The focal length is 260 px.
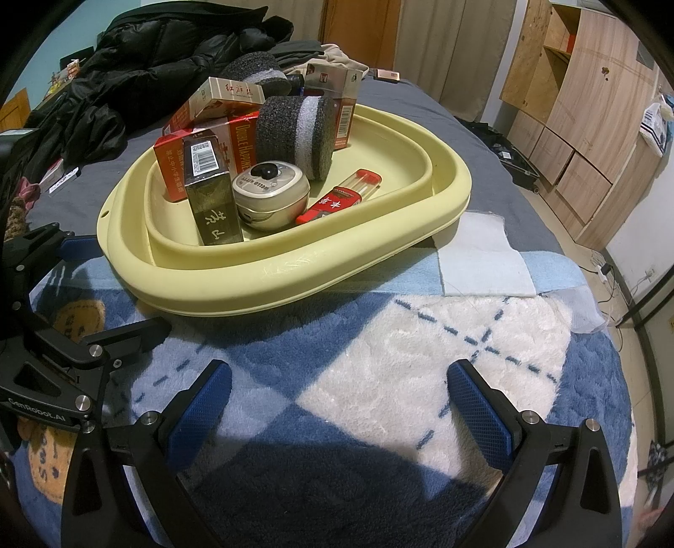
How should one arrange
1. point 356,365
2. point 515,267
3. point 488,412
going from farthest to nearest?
point 515,267 > point 356,365 > point 488,412

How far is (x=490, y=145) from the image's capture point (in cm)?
124.2

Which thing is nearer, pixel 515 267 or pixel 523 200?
pixel 515 267

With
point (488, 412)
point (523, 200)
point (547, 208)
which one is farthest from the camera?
point (547, 208)

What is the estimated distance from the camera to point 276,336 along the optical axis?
0.393 feet

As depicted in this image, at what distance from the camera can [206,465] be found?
80mm

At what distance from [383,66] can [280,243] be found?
1.796m

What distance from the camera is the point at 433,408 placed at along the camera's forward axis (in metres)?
0.098

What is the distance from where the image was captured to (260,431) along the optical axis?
93mm

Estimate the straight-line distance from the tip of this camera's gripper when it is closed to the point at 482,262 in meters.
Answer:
0.109

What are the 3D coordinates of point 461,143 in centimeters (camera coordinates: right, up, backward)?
(16.0, 18.9, -27.2)

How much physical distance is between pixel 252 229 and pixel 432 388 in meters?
0.133

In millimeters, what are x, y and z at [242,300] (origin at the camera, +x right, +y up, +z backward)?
(-35, -4, -89)

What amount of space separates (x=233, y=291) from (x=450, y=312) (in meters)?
0.107

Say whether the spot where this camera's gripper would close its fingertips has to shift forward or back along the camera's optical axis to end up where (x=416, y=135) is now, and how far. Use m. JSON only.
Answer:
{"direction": "forward", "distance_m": 0.058}

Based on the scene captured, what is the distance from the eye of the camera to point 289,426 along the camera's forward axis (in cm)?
9.7

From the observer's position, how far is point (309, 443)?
0.093 meters

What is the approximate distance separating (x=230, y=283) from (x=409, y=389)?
87 millimetres

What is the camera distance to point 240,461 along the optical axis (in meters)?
0.083

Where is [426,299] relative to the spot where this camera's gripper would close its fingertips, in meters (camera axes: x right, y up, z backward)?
(0.046, 0.031, -0.004)

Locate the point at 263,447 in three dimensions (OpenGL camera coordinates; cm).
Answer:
(-3.1, -6.5, -8.9)

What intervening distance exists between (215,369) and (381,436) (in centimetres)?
7.4

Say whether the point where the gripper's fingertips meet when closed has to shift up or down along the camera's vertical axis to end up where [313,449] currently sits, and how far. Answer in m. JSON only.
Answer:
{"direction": "down", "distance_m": 0.029}

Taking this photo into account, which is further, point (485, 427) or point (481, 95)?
point (481, 95)

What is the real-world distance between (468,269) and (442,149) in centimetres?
10.0

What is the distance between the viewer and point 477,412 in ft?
0.257

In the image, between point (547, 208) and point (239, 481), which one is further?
point (547, 208)
